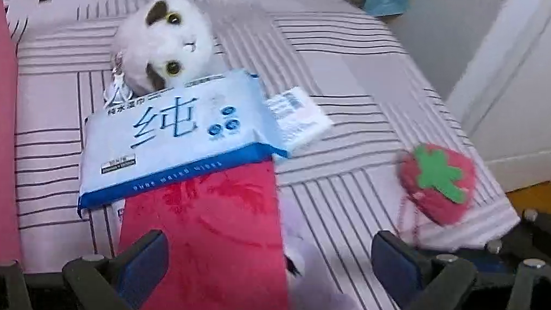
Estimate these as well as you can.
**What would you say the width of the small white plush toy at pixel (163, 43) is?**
2.6 in

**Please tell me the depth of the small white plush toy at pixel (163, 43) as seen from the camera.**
9.9 in

